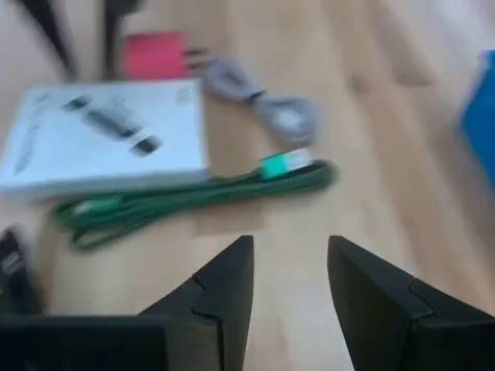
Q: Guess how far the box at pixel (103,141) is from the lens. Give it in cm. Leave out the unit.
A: 21
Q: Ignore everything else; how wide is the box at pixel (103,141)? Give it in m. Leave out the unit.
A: 0.12
